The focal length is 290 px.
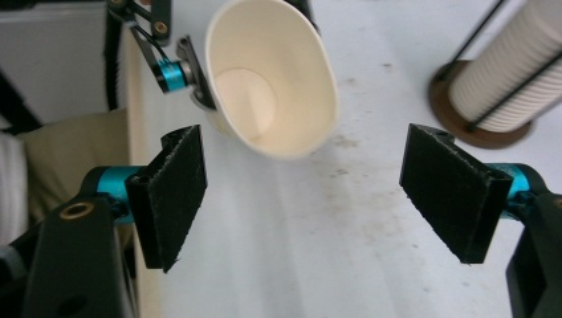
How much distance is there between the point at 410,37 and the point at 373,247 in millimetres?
257

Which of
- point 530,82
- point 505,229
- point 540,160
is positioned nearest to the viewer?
point 530,82

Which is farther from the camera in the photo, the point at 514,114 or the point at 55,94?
the point at 55,94

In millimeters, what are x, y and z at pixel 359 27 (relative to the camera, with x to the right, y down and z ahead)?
(95, -158, 344)

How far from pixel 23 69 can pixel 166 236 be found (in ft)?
4.687

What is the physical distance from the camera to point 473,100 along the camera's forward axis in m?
0.266

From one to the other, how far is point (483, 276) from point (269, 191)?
18.1 centimetres

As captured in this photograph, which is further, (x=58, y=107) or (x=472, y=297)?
(x=58, y=107)

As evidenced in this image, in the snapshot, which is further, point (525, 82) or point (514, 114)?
point (514, 114)

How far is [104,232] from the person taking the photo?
61mm

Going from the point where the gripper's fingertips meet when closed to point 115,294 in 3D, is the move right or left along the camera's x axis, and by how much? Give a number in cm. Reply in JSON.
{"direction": "left", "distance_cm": 3.6}

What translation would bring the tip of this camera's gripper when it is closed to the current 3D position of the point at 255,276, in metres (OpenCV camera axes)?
(-0.028, 0.080, 0.100)

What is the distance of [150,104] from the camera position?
0.274 m

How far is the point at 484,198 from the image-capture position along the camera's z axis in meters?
0.069

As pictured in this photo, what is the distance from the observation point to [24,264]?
62mm

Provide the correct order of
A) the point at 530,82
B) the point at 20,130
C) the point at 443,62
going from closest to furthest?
the point at 530,82
the point at 443,62
the point at 20,130

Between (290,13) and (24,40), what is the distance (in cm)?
148.6

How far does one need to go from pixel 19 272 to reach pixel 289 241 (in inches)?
7.12

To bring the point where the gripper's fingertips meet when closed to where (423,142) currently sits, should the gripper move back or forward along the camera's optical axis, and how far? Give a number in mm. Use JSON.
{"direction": "back", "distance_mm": 18}

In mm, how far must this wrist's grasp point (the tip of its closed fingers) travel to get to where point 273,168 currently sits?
141

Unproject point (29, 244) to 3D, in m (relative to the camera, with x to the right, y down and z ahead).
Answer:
(-0.057, 0.020, 0.065)

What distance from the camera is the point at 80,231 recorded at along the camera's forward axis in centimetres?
6.1

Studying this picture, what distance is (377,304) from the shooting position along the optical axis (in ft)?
0.689

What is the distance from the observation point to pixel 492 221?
0.233 ft

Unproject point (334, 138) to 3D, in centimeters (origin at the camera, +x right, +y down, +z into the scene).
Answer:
(5.1, -1.9, 27.1)

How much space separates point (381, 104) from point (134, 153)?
239mm

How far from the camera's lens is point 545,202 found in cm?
6.9
